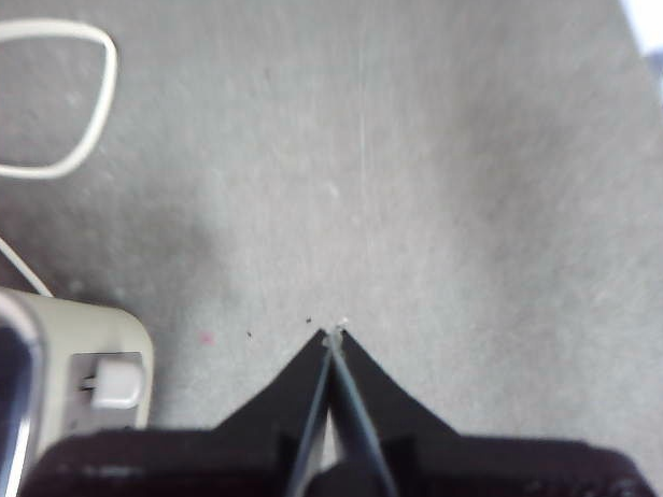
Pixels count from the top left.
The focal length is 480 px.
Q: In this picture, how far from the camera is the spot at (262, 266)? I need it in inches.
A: About 17.0 inches
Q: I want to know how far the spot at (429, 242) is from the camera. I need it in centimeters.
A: About 43.6 centimeters
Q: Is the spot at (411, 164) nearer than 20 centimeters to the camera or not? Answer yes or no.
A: No
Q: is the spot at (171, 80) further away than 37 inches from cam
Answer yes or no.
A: No
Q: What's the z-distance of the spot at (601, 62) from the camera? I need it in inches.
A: About 18.4 inches
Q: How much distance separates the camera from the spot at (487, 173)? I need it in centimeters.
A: About 44.7 centimeters
